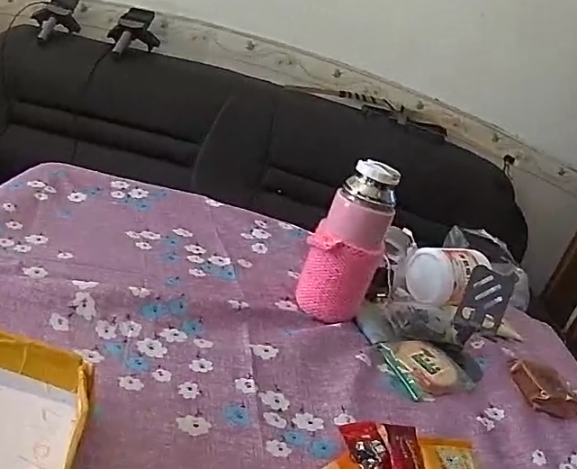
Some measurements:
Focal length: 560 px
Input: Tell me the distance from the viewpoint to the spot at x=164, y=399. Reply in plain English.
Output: In this image, the depth of the spot at x=164, y=399 is roughly 43.0 cm.
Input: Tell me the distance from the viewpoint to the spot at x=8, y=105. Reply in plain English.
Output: In this image, the depth of the spot at x=8, y=105 is roughly 152.4 cm.
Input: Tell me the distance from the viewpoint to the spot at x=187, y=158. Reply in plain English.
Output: In this image, the depth of the spot at x=187, y=158 is roughly 160.9 cm.
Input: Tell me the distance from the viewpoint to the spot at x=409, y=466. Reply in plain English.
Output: In this image, the depth of the spot at x=409, y=466 is roughly 39.3 cm.
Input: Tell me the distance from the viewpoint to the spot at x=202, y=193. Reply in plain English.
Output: In this image, the depth of the spot at x=202, y=193 is roughly 154.9 cm.
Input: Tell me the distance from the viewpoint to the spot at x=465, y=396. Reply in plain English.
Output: In this image, the depth of the spot at x=465, y=396 is roughly 58.3 cm.
